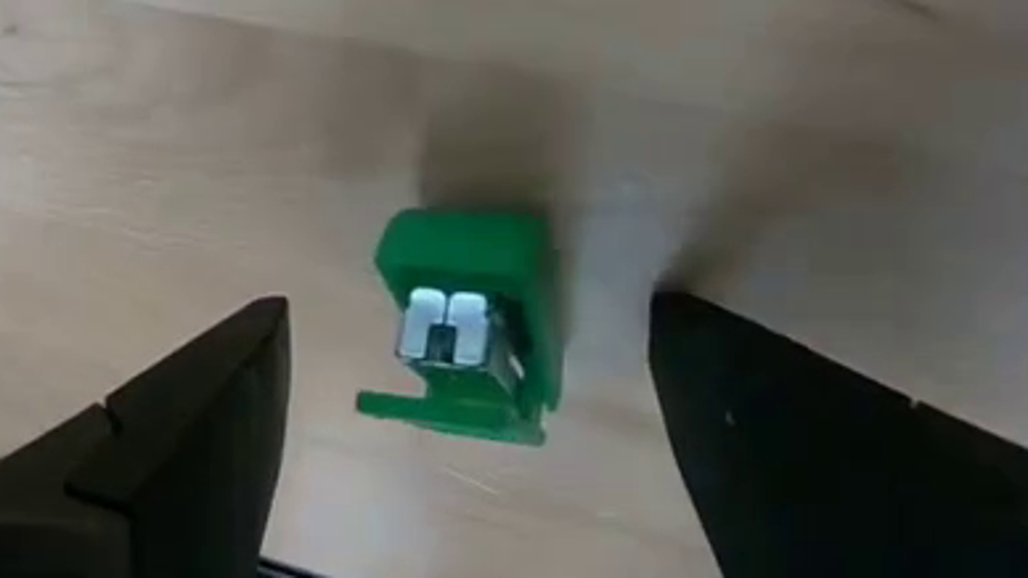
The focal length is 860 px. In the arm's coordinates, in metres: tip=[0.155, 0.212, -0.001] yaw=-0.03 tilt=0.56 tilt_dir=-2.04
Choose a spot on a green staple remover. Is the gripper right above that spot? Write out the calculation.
Green staple remover: pixel (462, 322)
Spot straight below the gripper: (471, 327)
Offset right in the image ≈ -0.001 m
Offset up in the image ≈ 0.009 m
Image right, in the arm's axes = (cos(yaw), sin(yaw)) = (cos(-0.03), sin(-0.03)) = (1.000, -0.030)
Image up, in the arm's axes = (-sin(yaw), cos(yaw)) = (0.030, 1.000)
Move = offset right × image right + offset up × image up = -0.001 × (1.000, -0.030) + 0.009 × (0.030, 1.000) = (-0.001, 0.009) m
Goal = tip + move = (0.155, 0.212) + (-0.001, 0.009) = (0.154, 0.221) m
Distance to move = √((-0.001)² + 0.009²) = 0.009 m
Lined up (within 0.02 m)? 0.009 < 0.02, so yes
